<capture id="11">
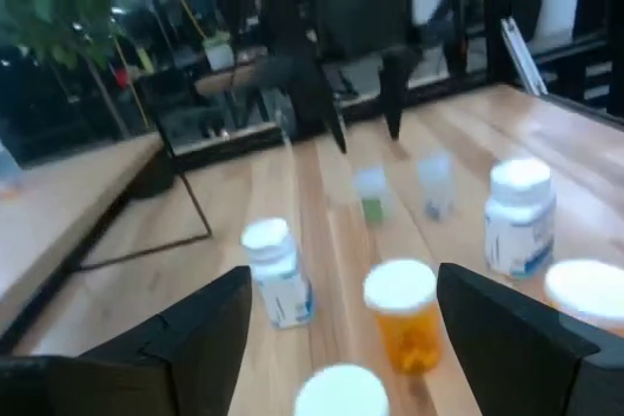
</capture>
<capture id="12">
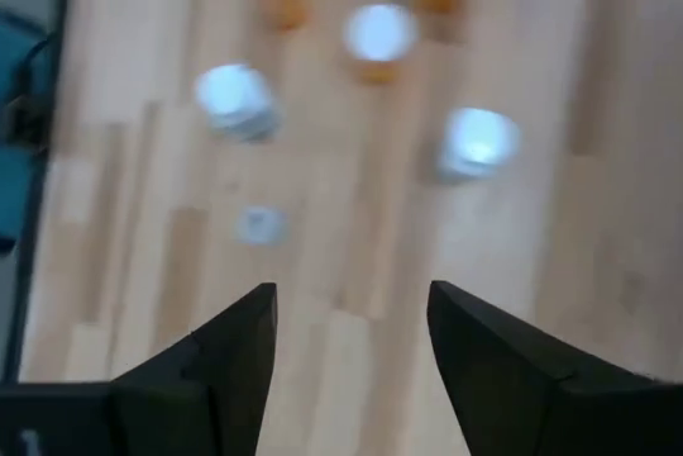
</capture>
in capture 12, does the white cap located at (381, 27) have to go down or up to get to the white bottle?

down

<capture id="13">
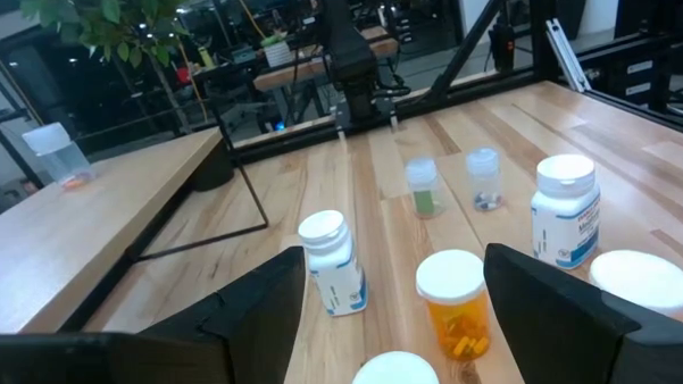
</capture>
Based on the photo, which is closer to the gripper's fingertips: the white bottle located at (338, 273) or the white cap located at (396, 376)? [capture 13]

white cap

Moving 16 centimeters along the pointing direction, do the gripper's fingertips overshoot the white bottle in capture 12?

nope

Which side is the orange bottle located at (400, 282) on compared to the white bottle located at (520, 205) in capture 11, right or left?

left

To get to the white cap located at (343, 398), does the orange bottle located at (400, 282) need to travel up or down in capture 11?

down

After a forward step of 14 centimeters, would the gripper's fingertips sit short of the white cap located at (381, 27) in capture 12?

yep

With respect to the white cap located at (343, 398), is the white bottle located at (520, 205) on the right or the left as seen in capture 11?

right

